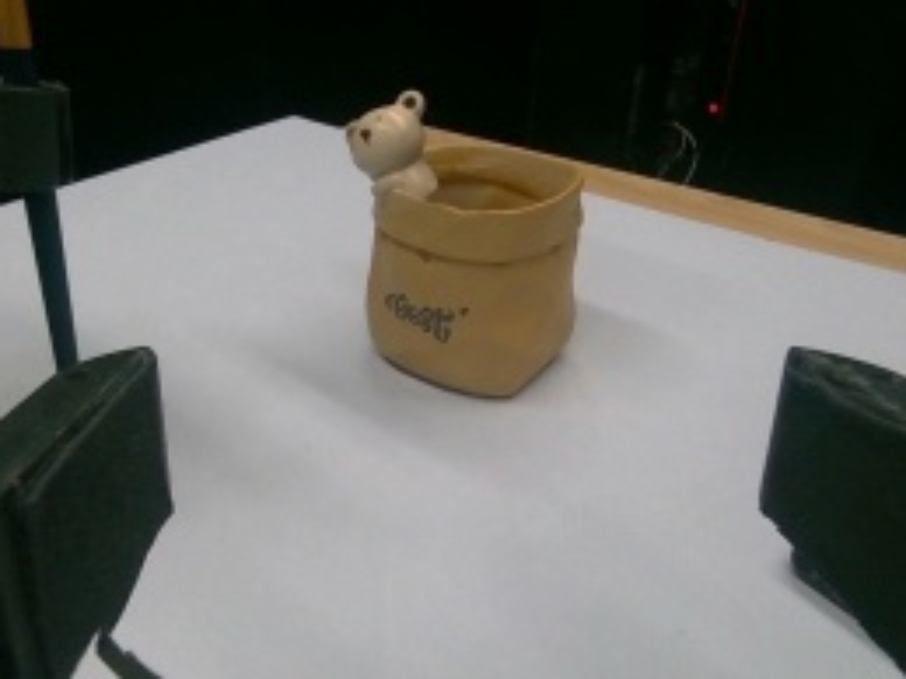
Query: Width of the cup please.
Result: Roughly 75 millimeters.
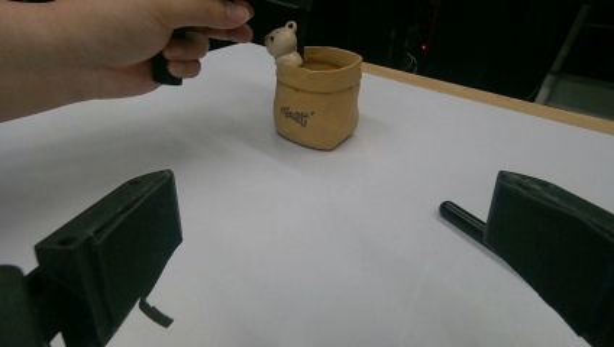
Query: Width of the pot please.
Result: Roughly 74 millimeters.
